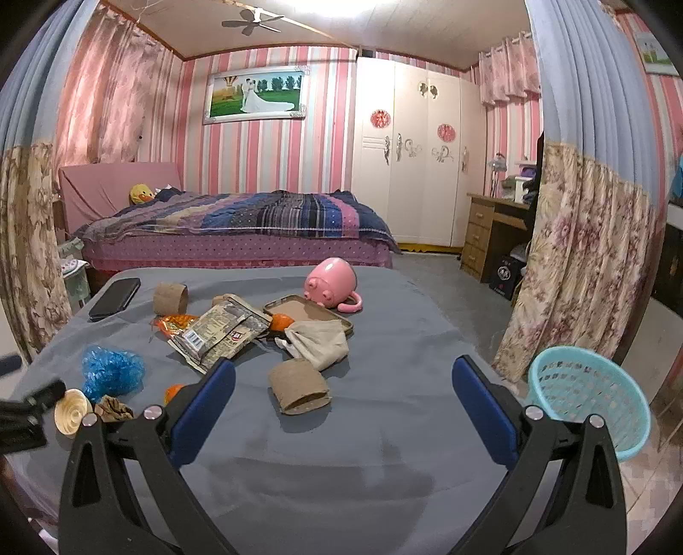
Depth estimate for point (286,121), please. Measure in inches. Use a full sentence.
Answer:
Along the camera's viewing axis, point (286,121) is 107.8 in out.
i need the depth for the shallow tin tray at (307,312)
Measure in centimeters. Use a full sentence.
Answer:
The depth of the shallow tin tray at (307,312) is 42.8 cm.
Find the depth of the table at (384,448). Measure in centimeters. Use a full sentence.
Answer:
Seen from the camera, the table at (384,448) lies at a depth of 20.3 cm.
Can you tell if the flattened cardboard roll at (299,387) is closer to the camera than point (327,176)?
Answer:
Yes
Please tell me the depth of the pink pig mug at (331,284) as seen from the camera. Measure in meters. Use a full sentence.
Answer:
The pink pig mug at (331,284) lies at roughly 0.428 m from the camera.
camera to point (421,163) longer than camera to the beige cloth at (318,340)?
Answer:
Yes
